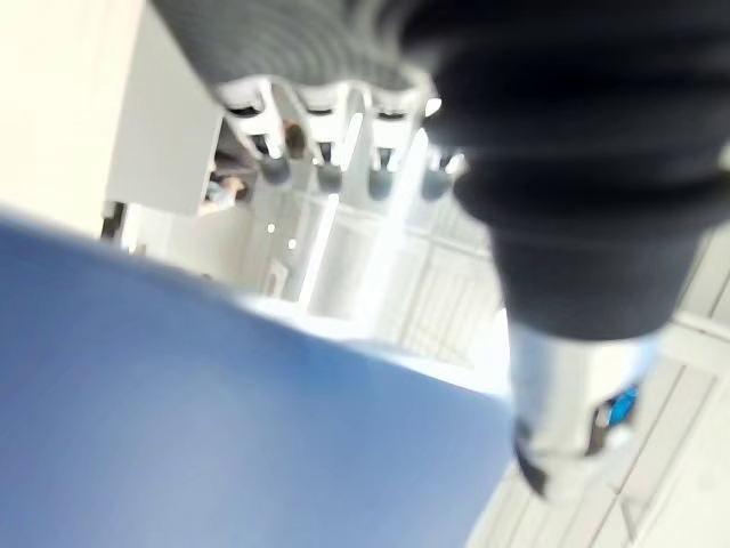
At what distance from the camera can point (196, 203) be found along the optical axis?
1026 millimetres

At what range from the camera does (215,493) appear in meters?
0.140

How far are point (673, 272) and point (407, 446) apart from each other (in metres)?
0.132

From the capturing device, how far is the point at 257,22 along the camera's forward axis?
0.215 feet

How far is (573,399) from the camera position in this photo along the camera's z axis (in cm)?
9.4

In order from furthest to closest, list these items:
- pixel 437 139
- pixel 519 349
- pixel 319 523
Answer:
pixel 319 523
pixel 519 349
pixel 437 139

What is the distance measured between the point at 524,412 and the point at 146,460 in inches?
5.66

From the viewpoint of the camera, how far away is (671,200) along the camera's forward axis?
0.180ft

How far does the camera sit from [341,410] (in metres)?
0.145

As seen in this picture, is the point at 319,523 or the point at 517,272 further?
the point at 319,523

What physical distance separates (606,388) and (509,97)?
76mm

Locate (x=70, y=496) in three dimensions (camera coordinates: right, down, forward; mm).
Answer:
(-111, 78, 124)

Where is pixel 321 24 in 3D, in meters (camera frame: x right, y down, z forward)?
(-0.010, -0.047, 0.063)

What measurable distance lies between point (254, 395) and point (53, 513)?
84 millimetres

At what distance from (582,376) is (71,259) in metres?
0.150

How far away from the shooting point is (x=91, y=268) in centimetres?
10.7

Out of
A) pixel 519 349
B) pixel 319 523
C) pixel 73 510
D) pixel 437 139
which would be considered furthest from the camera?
pixel 319 523

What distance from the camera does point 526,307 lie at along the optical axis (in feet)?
0.250

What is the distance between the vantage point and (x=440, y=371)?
15.9 cm

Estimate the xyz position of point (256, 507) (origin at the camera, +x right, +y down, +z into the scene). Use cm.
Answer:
(-5.0, 9.5, 14.7)

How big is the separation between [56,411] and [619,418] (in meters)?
0.178

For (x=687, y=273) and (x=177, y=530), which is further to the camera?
(x=177, y=530)

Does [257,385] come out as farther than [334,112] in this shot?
No
